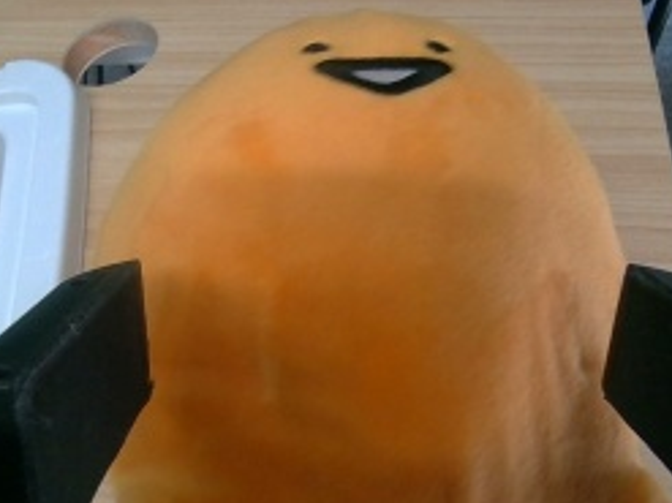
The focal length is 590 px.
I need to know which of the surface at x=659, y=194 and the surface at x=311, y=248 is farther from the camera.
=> the surface at x=659, y=194
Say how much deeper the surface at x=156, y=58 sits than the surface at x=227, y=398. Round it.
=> 18 cm
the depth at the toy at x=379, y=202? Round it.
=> 11 cm
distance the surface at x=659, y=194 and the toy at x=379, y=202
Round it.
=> 15 cm
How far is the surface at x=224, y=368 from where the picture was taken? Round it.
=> 11 cm
